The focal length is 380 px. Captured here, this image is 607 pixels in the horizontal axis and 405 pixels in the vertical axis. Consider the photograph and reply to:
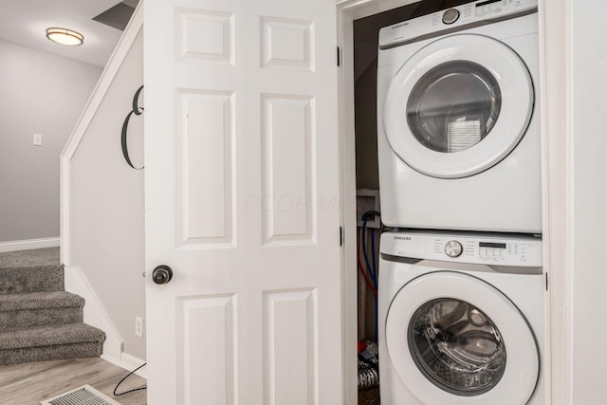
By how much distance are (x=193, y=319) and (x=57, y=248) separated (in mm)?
3062

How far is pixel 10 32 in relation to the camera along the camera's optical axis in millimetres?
3344

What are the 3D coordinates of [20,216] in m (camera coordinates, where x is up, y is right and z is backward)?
(-0.14, -2.77, -3.68)

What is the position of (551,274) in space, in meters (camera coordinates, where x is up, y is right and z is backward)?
(-0.22, 0.77, -1.17)

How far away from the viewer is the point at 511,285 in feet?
4.44

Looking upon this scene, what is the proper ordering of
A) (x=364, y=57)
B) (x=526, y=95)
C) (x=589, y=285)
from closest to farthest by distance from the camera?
(x=589, y=285) < (x=526, y=95) < (x=364, y=57)

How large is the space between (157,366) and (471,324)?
123 cm

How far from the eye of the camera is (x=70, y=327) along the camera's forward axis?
2492 millimetres

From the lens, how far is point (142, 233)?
2225 millimetres

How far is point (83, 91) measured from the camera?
163 inches

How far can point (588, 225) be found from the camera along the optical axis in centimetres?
104

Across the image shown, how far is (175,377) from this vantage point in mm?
1419

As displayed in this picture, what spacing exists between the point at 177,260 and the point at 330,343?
694mm

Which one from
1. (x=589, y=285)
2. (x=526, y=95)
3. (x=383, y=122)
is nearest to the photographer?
(x=589, y=285)

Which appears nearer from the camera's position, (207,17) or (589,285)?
(589,285)

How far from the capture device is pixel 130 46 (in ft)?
7.29

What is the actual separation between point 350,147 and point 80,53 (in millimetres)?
3590

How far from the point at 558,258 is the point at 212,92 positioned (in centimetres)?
129

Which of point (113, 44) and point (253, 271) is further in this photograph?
point (113, 44)

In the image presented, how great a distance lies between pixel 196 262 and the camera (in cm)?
142

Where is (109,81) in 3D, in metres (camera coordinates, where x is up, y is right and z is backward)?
(0.76, -1.21, -2.36)

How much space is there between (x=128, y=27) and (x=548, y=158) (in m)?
2.24

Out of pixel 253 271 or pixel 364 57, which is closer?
pixel 253 271
